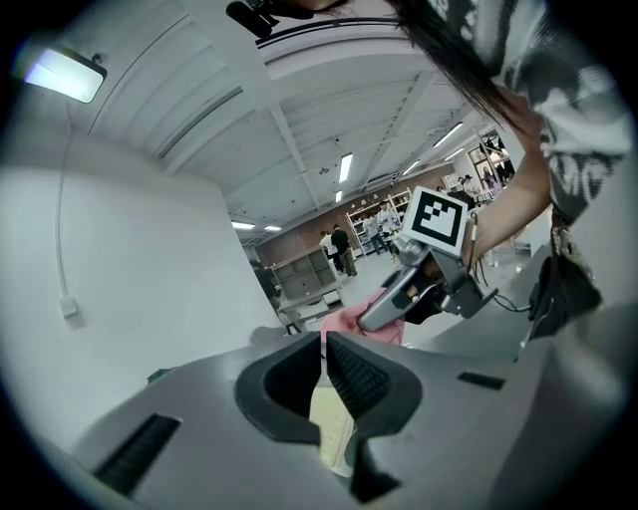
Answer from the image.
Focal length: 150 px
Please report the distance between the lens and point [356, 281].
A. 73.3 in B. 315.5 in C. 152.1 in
C
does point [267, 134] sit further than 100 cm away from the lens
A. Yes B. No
A
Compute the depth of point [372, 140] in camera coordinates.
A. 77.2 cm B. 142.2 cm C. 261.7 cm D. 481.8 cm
C
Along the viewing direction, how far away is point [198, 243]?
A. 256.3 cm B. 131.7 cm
B
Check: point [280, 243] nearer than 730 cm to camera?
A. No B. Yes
B
